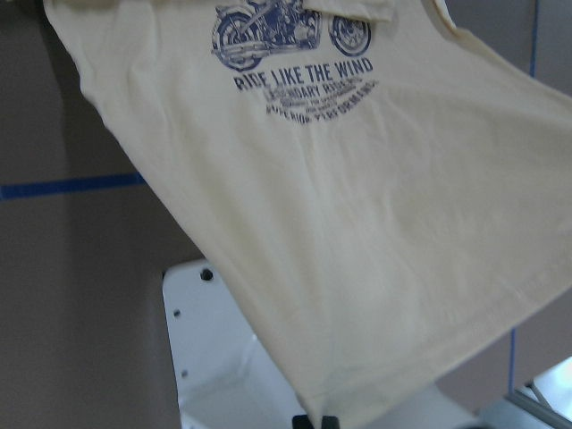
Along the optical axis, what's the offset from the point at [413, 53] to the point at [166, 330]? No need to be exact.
-7 cm
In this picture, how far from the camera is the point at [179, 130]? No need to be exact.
32 cm
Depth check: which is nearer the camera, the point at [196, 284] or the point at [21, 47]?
The point at [21, 47]
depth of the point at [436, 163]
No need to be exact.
40 cm
